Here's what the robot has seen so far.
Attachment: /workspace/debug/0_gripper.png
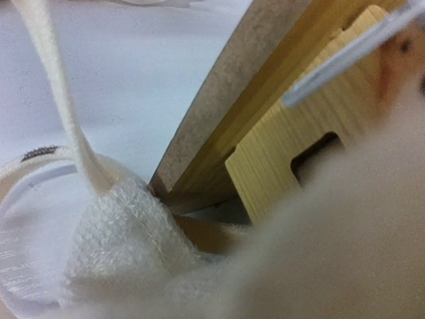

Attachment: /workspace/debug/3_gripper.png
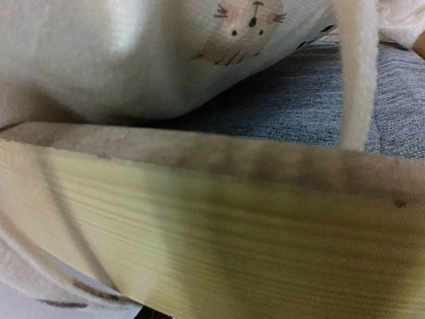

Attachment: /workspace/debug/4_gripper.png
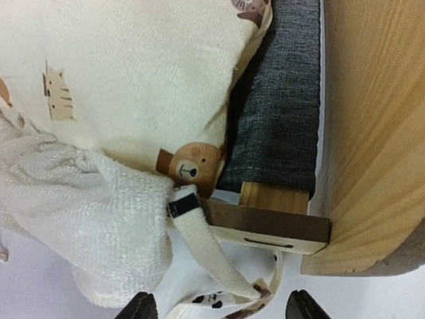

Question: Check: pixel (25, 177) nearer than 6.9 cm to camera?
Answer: no

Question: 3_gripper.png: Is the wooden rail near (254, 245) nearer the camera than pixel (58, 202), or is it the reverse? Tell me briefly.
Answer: The wooden rail near (254, 245) is closer to the camera.

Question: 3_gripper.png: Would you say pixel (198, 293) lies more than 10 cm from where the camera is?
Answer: no

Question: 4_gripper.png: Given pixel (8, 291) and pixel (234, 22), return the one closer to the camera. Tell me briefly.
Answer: Pixel (234, 22) is in front.

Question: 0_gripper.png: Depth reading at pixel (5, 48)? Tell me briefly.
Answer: It's roughly 11.3 cm from the lens.

